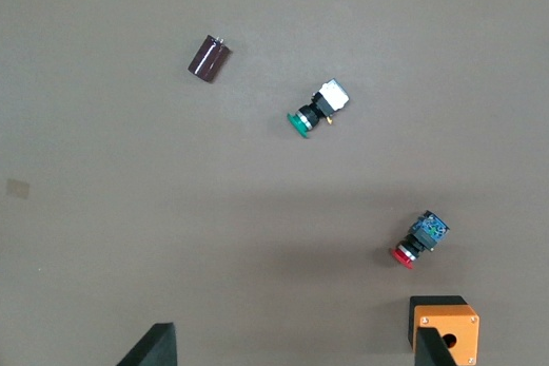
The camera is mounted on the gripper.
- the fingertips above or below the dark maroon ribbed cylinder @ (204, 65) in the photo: below
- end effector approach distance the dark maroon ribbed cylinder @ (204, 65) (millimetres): 366
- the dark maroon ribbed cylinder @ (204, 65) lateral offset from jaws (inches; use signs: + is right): -5
